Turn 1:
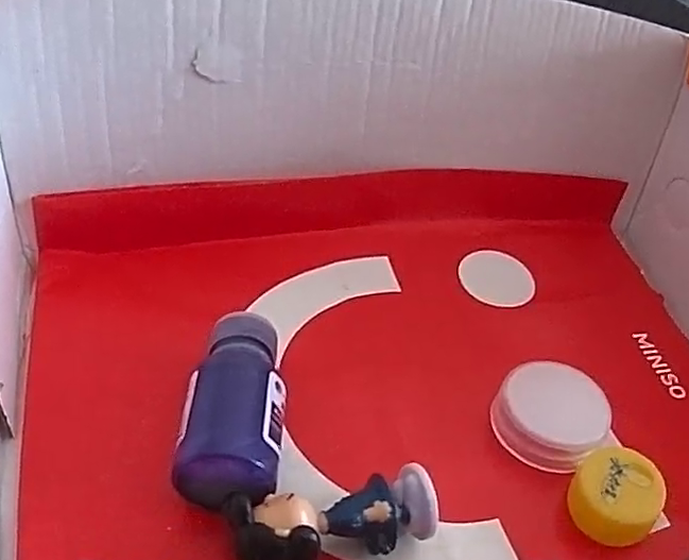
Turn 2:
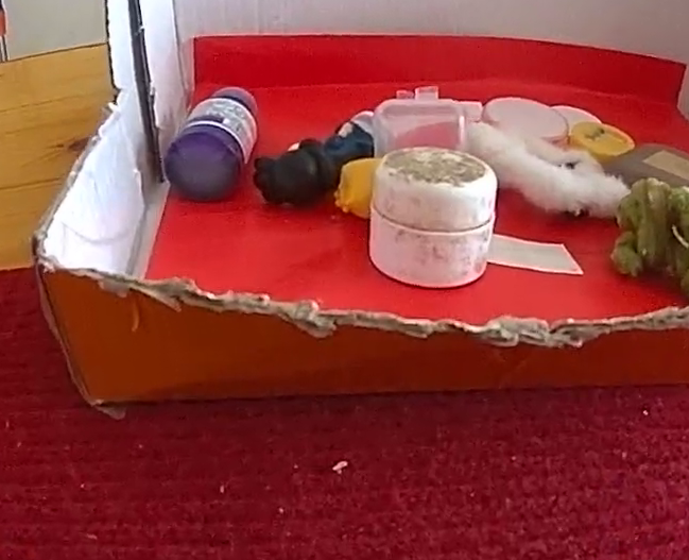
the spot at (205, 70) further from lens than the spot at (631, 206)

yep

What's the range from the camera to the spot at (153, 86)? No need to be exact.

about 226mm

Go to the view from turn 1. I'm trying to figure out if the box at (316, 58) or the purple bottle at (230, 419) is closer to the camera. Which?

the purple bottle

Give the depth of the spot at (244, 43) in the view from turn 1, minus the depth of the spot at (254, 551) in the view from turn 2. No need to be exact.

90mm

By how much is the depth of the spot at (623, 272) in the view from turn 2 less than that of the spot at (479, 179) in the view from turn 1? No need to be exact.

76mm

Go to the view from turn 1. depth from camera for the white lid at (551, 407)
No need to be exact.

about 197mm

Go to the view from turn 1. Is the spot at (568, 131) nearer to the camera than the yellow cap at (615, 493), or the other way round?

the yellow cap at (615, 493)

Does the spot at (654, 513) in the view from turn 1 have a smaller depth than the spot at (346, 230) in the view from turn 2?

yep

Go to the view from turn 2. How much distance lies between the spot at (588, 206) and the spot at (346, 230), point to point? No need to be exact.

about 87mm

